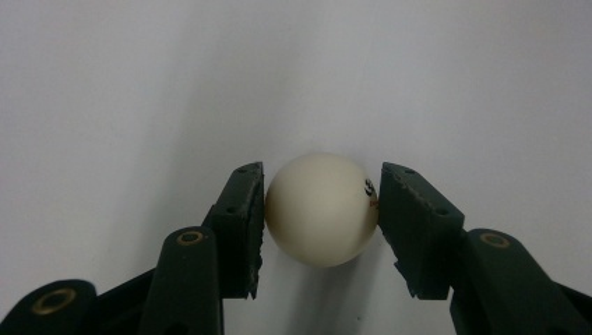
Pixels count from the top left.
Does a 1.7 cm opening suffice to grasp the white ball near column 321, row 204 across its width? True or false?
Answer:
false
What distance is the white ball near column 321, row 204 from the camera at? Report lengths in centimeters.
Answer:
8.2
